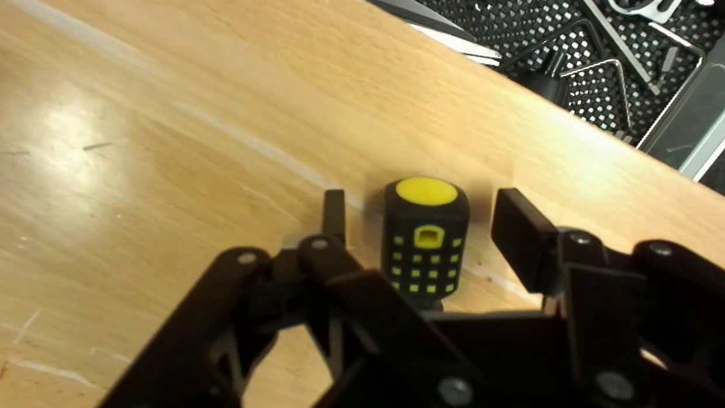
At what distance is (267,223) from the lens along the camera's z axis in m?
0.185

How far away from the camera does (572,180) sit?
0.578 feet

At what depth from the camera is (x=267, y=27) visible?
164mm

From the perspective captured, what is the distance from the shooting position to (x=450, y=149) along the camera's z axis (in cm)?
17.4

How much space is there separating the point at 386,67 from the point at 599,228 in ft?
0.366

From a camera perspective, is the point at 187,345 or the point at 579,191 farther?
the point at 579,191

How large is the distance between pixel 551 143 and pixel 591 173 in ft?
0.069

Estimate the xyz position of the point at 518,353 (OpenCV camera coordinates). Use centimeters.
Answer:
(3.0, 2.9, 8.3)

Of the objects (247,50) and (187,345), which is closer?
(187,345)

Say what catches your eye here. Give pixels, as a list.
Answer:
- screwdriver (425, 248)

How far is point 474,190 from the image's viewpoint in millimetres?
178

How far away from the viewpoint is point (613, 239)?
0.597 ft

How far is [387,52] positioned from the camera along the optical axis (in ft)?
0.545

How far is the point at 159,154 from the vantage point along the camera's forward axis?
17.8cm

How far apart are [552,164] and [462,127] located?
40mm

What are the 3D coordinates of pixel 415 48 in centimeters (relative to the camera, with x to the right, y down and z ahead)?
(2.0, -6.0, 16.6)

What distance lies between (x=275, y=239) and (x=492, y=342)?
11.9 cm
